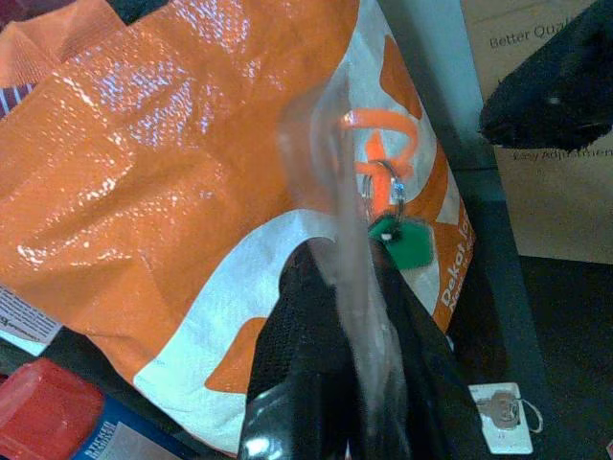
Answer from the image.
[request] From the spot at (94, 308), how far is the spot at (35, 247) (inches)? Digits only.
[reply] 1.6
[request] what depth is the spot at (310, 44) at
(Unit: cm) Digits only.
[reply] 20.8
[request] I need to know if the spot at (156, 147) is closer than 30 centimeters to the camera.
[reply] yes
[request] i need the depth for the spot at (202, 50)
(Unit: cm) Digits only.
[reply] 18.1
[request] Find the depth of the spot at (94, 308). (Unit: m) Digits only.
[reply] 0.196
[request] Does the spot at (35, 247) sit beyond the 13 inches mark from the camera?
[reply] no
